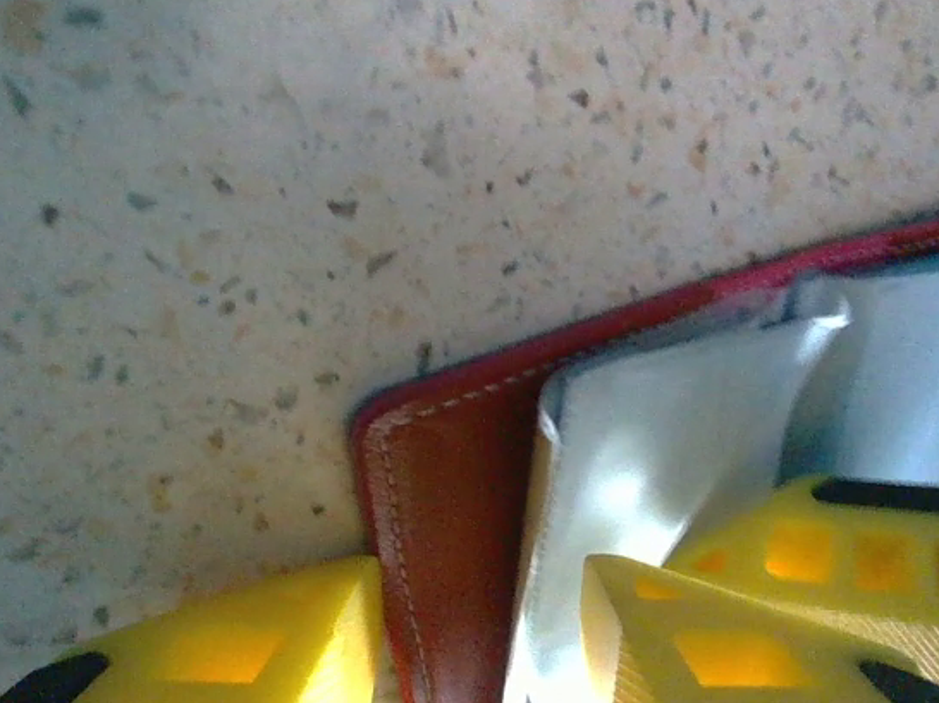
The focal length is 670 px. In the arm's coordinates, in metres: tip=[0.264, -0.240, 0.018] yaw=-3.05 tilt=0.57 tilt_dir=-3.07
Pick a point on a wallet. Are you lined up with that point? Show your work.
Wallet: at (446, 531)
Where the gripper would land: (461, 564)
Gap right in the image ≈ -0.002 m
Gap up in the image ≈ 0.006 m
Image right, in the arm's axes = (cos(yaw), sin(yaw)) = (cos(-3.05), sin(-3.05)) = (-0.996, -0.091)
Image up, in the arm's axes = (-sin(yaw), cos(yaw)) = (0.091, -0.996)
Move = gap right · image right + gap up · image up = -0.002 · (-0.996, -0.091) + 0.006 · (0.091, -0.996) = (0.003, -0.006) m
Goal = tip + move = (0.264, -0.240) + (0.003, -0.006) = (0.267, -0.246) m
Distance to move = √(0.003² + (-0.006)²) = 0.007 m
Lined up (within 0.02 m)? 0.007 < 0.02, so yes
